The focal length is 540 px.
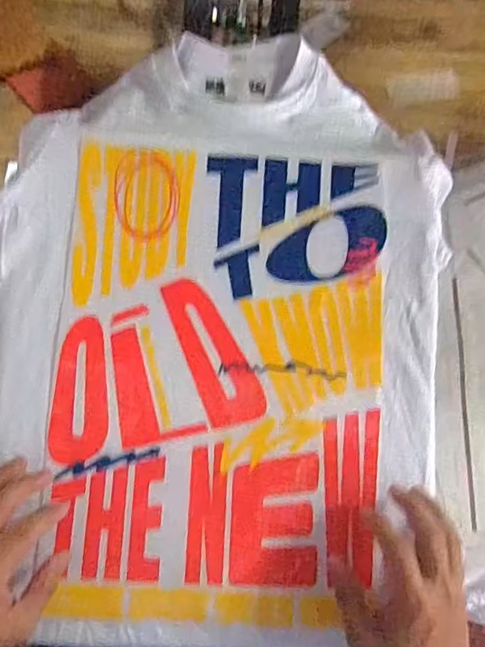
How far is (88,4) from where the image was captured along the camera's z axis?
0.693 m

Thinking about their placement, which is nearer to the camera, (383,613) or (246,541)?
(383,613)

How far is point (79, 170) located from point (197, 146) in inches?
4.39

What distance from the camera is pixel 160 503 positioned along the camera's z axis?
44.2 centimetres

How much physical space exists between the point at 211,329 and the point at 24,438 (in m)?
0.187

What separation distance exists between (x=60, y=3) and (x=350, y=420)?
0.601 meters

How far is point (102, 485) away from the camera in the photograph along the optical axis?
1.439 ft

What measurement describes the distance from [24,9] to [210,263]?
0.427 meters

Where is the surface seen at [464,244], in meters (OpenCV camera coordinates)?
(0.264, -0.092, 0.683)

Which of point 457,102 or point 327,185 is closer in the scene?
point 327,185

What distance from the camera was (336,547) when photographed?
0.451 meters

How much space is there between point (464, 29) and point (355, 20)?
0.144 m

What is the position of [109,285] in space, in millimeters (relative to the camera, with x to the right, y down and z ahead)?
(-119, -34, 481)

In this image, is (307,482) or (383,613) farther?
(307,482)

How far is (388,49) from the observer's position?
0.755m

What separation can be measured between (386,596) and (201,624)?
5.95 inches

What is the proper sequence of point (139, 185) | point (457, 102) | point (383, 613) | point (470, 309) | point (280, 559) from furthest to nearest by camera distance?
point (457, 102), point (470, 309), point (139, 185), point (280, 559), point (383, 613)

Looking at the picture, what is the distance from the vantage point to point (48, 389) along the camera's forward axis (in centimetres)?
45.4

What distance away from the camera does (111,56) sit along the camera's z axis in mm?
688

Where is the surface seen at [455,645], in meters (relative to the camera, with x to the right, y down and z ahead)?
(0.157, 0.238, 0.388)

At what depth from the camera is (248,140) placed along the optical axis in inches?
21.19

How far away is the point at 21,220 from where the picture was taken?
48.1 centimetres

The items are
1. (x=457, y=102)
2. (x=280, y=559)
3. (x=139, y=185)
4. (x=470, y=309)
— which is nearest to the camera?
(x=280, y=559)
